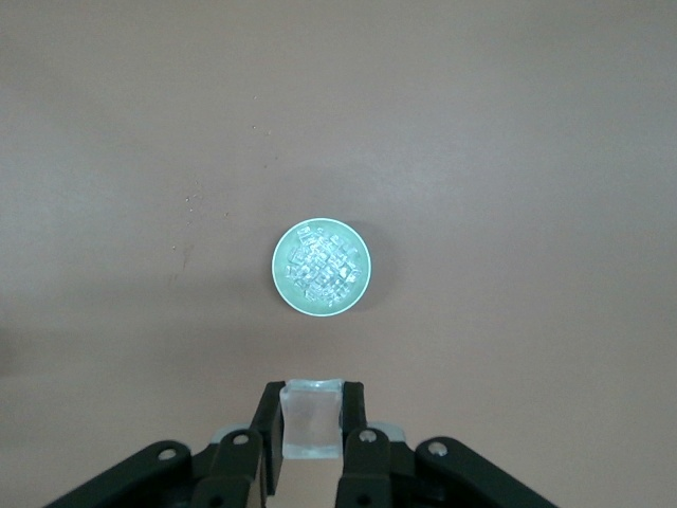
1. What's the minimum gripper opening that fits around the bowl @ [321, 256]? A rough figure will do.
~14 cm
